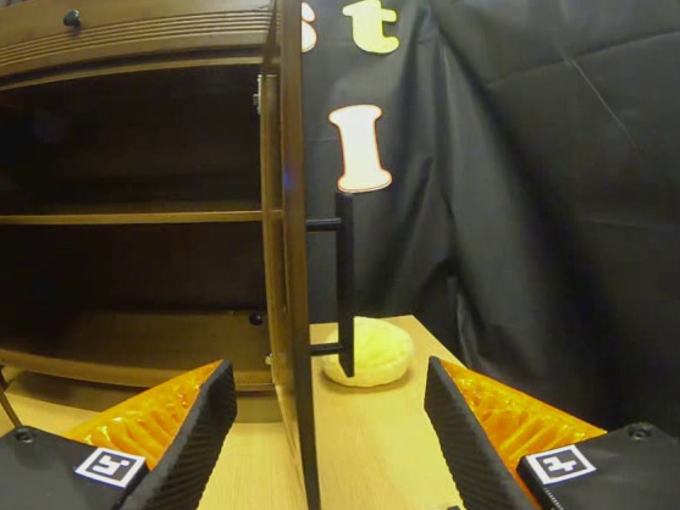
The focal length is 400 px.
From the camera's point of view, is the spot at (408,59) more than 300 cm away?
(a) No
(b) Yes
a
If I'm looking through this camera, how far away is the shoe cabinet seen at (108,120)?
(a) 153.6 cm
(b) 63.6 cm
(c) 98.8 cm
b
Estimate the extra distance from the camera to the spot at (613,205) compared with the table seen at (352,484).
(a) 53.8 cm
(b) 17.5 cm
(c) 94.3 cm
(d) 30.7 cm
b
